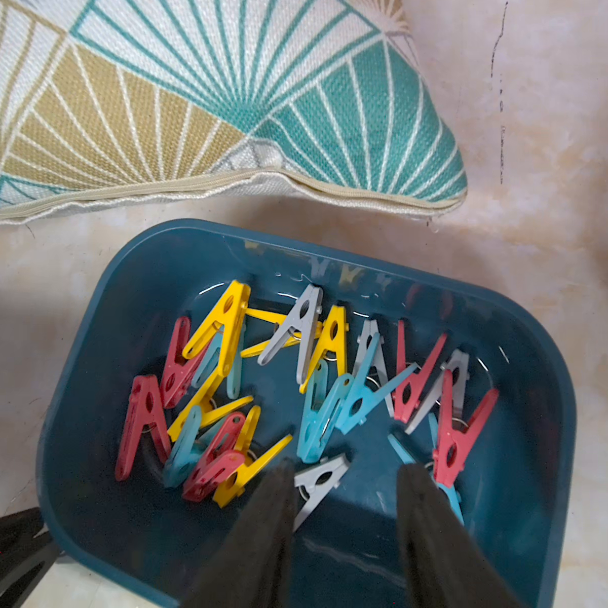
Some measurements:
how far till the fingertips are even with the storage box near x=73, y=400

The gripper's remaining advance to be level with the storage box near x=73, y=400 is 0.079 m.

Is it a move to the right to line the TCP up with the storage box near x=73, y=400? (yes/no)

no

